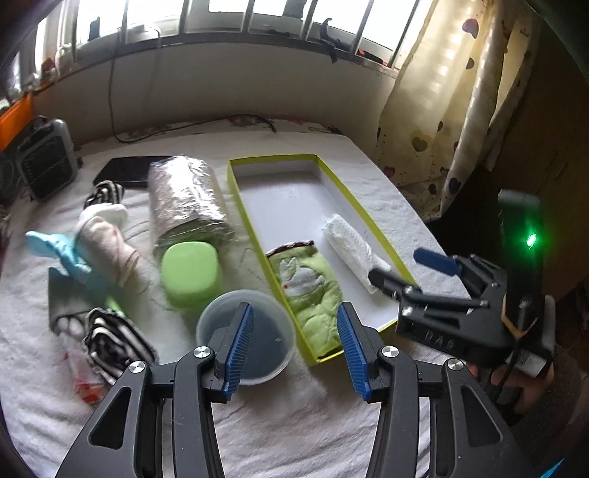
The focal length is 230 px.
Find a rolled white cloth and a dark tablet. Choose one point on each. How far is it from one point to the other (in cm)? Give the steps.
Rolled white cloth: pixel (352, 244), depth ≈ 25.6 cm
Dark tablet: pixel (127, 170), depth ≈ 27.9 cm
Difference in the image plane ≈ 35.8 cm
Depth difference = 27.9 - 25.6 = 2.3 cm
Total distance = √(difference in the image plane² + depth difference²) = √(35.8² + 2.3²) = 35.9 cm
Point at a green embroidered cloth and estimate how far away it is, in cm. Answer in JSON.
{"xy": [315, 294], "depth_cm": 19.8}
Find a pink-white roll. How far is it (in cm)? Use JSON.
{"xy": [110, 242], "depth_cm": 16.3}
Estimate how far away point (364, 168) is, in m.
0.431
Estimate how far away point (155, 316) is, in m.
0.187
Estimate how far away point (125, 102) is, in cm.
32.1
